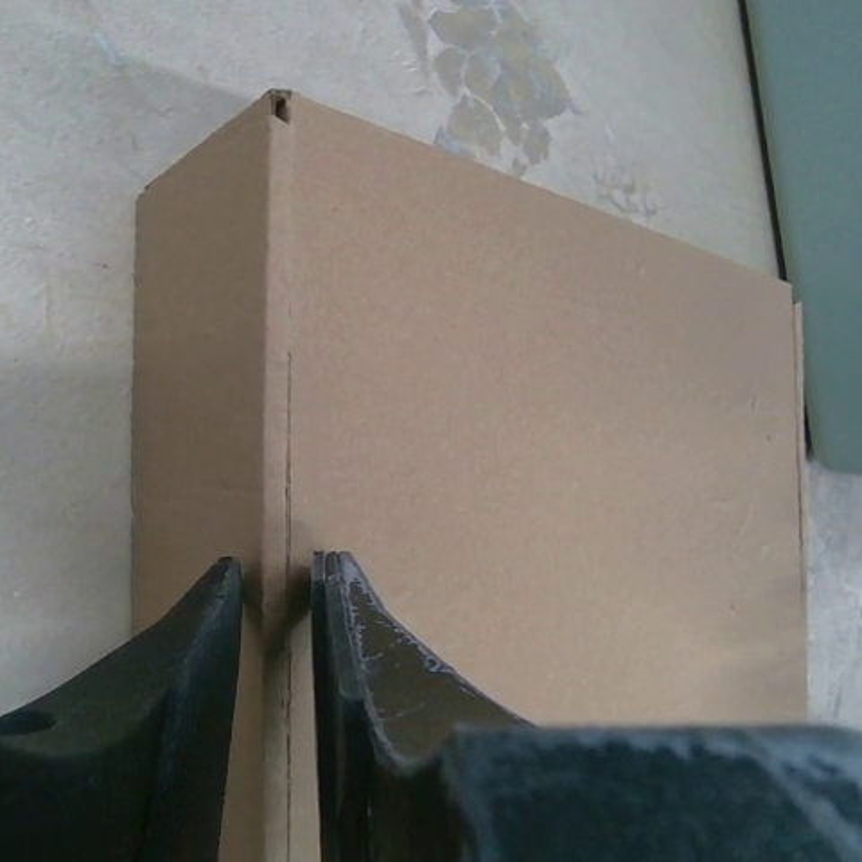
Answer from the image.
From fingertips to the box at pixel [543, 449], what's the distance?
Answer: 0.084 meters
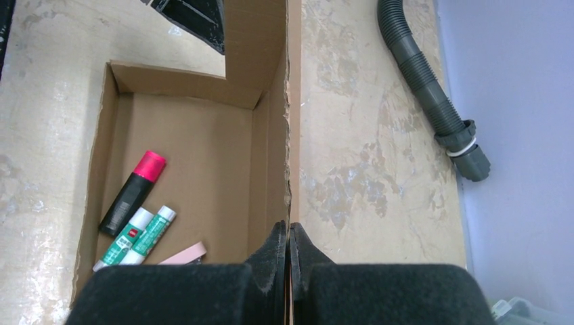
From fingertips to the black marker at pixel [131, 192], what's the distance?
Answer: 0.270 meters
